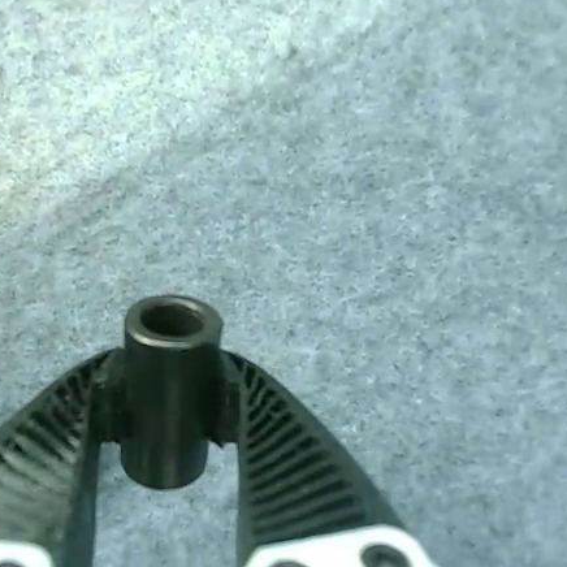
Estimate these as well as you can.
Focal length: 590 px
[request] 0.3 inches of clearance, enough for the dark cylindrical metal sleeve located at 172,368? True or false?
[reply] False.
